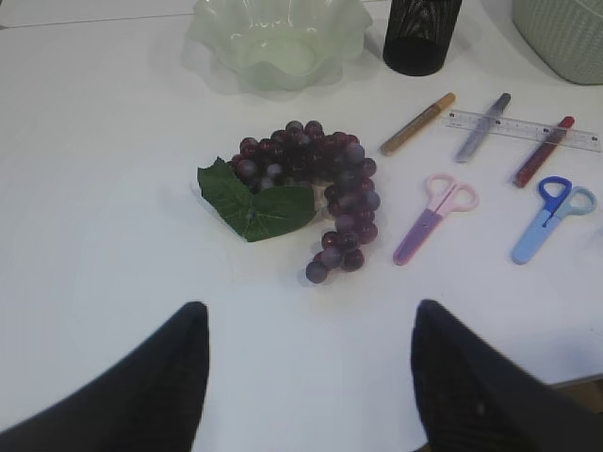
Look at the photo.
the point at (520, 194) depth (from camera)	46.2 cm
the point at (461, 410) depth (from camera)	8.8 cm
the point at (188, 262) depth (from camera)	40.6 cm
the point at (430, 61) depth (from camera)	57.0 cm
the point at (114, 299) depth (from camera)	38.2 cm
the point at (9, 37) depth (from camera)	61.7 cm
